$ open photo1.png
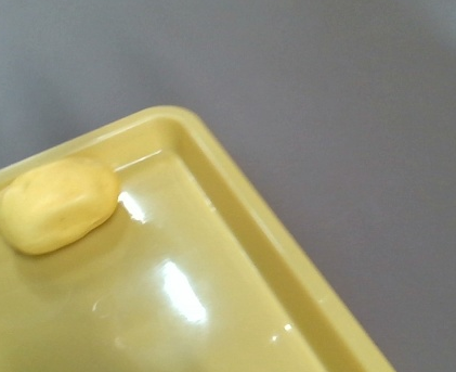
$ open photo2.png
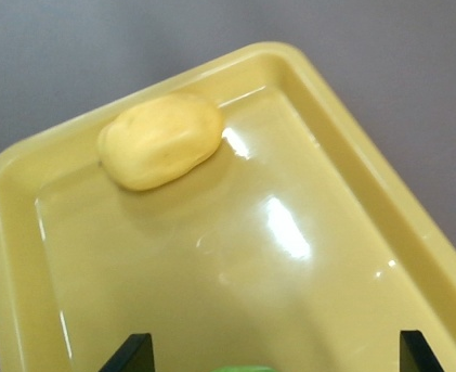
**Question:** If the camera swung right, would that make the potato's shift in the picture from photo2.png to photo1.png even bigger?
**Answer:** yes

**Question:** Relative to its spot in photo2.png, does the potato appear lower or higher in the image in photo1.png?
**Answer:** lower

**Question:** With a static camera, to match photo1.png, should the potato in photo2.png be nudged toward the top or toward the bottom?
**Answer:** toward the bottom

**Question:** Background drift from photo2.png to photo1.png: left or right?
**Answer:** left

